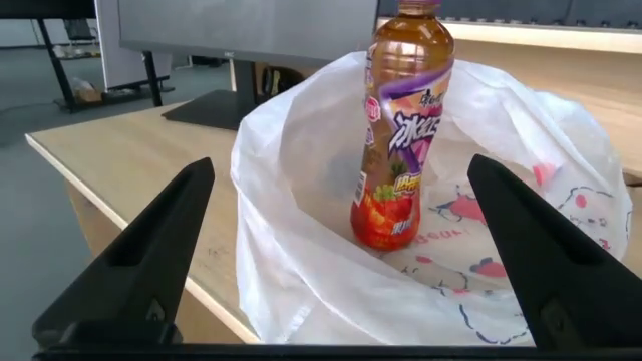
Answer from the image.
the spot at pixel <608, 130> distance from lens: 45.1 centimetres
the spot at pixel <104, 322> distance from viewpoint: 6.1 centimetres
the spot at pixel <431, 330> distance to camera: 20.9 centimetres
